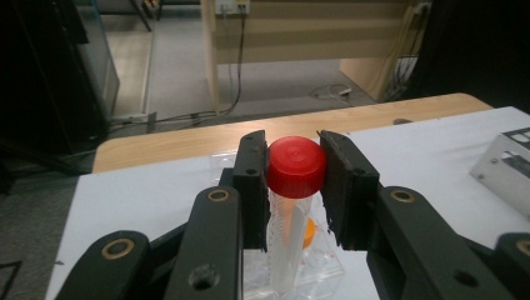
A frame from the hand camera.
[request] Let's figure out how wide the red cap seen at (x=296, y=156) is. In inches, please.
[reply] About 0.8 in
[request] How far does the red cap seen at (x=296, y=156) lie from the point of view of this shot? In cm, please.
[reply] About 10.0 cm
